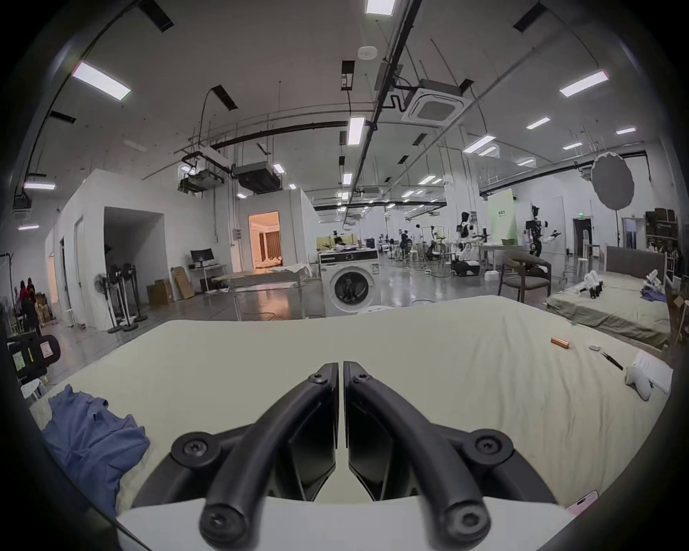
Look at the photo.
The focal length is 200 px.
i need the depth for the surface at column 384, row 169
In m, please. Leave out the unit. 8.36
Along the viewing direction, how far away is the surface at column 274, row 338? In m, please. Leave out the unit. 0.74
Estimate depth: the surface at column 493, row 249. In m, please. Leave out the unit. 3.87
Could you work out the distance between the surface at column 274, row 338 and the surface at column 257, row 228? In m, please. Leave out the unit. 6.87
How far is the surface at column 470, row 243 from me, looking through this camera? In m, please. Leave out the unit. 4.18
